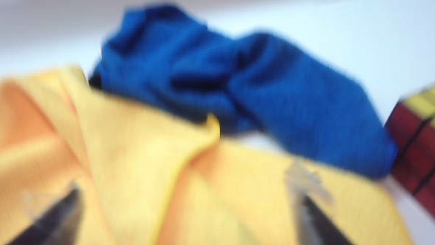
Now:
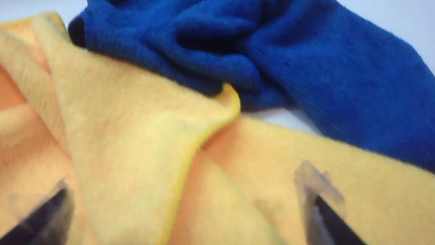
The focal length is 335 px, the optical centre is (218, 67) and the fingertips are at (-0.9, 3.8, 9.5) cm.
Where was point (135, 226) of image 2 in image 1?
[137, 220]
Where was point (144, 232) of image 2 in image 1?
[144, 224]
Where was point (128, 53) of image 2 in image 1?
[134, 93]
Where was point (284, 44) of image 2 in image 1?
[256, 85]
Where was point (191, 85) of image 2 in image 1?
[182, 118]
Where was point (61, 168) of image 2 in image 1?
[83, 181]
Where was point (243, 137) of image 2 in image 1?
[222, 156]
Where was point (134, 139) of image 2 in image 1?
[137, 159]
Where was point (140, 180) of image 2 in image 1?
[141, 188]
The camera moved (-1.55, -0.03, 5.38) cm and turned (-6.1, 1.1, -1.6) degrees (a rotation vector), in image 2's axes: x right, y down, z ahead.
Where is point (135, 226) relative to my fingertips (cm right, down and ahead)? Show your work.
Same point in image 1: (137, 220)
Lens distortion: small
Without the rotation = (137, 220) rotated by (6.1, -1.1, 1.6) degrees = (130, 177)
Disparity in y = 177 - 226 = -49 px
Pixels from centre = 177 - 67 = 110 px
Depth = (focal length * move down - pixels from centre * move ahead) / disparity = (335 * (-0.03) - 110 * 5.38) / (-49) = (-10.05 - 591.8) / (-49) = -601.85 / (-49) = 12.3 cm
Right of the camera = (x - centre x) * depth / focal length = (135 - 218) * 12.3 / 335 = -3.0 cm
Down from the camera = (y - centre y) * depth / focal length = (226 - 67) * 12.3 / 335 = 5.8 cm
From the fingertips = (right, down, depth) - fingertips = (-3.0, 5.8, 12.3) - (-0.9, 3.8, 9.5) = (-2.1, 2.0, 2.8) cm
Between the fingers? no
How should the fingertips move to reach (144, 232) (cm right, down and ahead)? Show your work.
Same point in image 1: (144, 224)
Lens distortion: small
Without the rotation = (144, 224) rotated by (6.1, -1.1, 1.6) degrees = (137, 181)
Disparity in y = 181 - 232 = -51 px
Pixels from centre = 181 - 67 = 114 px
Depth = (focal length * move down - pixels from centre * move ahead) / disparity = (335 * (-0.03) - 114 * 5.38) / (-51) = (-10.05 - 613.32) / (-51) = -623.37 / (-51) = 12.2 cm
Right of the camera = (x - centre x) * depth / focal length = (144 - 218) * 12.2 / 335 = -2.7 cm
Down from the camera = (y - centre y) * depth / focal length = (232 - 67) * 12.2 / 335 = 6.0 cm
From the fingertips = (right, down, depth) - fingertips = (-2.7, 6.0, 12.2) - (-0.9, 3.8, 9.5) = (-1.8, 2.2, 2.7) cm
Between the fingers? no
